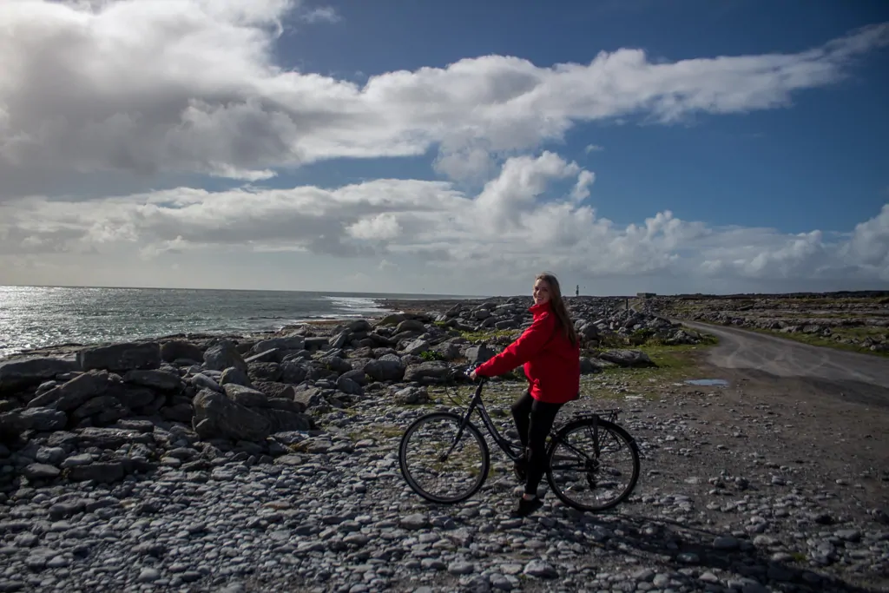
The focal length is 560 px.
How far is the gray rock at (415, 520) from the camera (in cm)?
716.4
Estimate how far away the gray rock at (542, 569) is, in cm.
596.1
